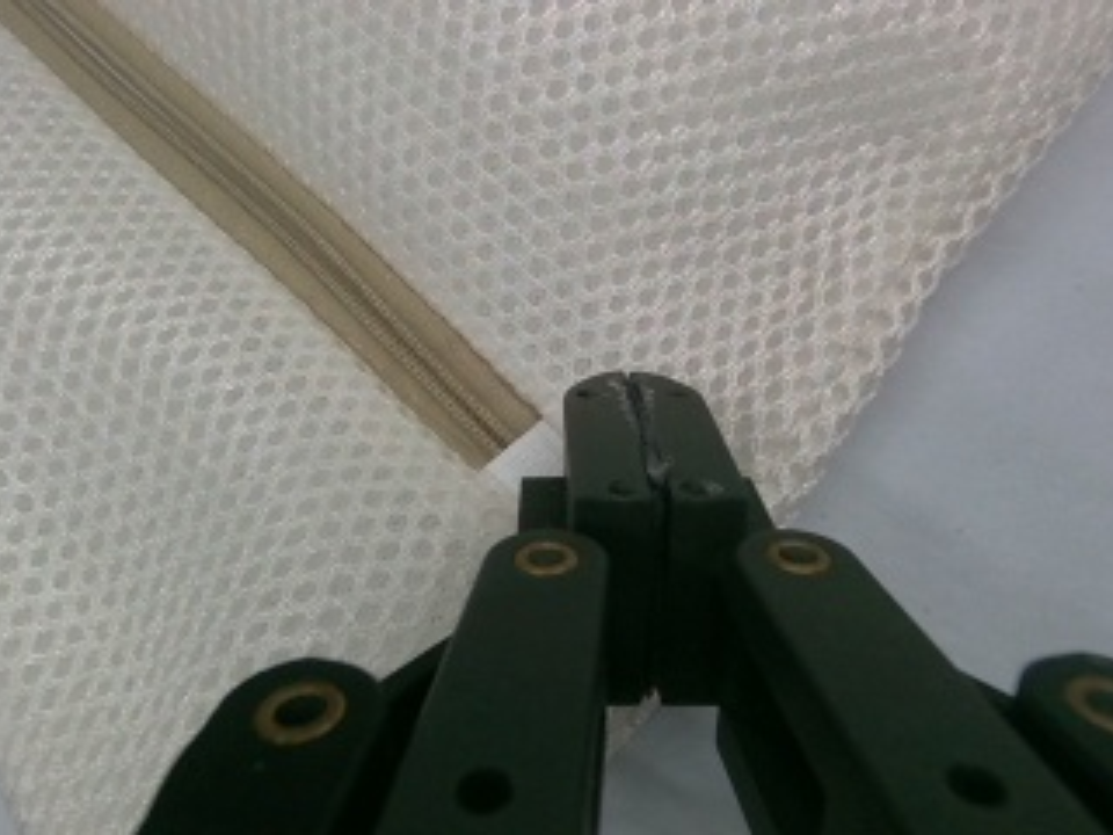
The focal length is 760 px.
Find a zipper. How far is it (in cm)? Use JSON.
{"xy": [279, 227], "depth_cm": 11.9}
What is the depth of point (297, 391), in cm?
10.2
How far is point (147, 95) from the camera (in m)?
0.135
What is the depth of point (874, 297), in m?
0.100
